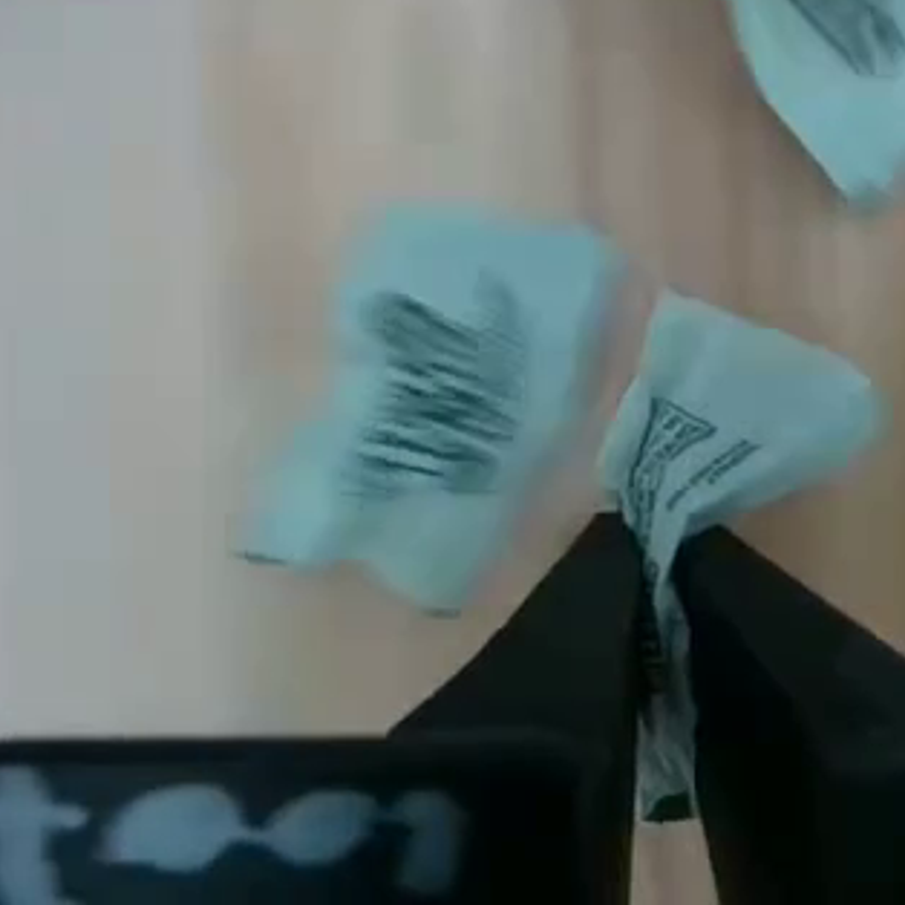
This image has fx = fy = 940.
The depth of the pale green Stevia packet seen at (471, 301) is 129 mm.
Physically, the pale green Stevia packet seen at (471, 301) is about 53 mm in length.
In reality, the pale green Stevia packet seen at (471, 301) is 33 mm wide.
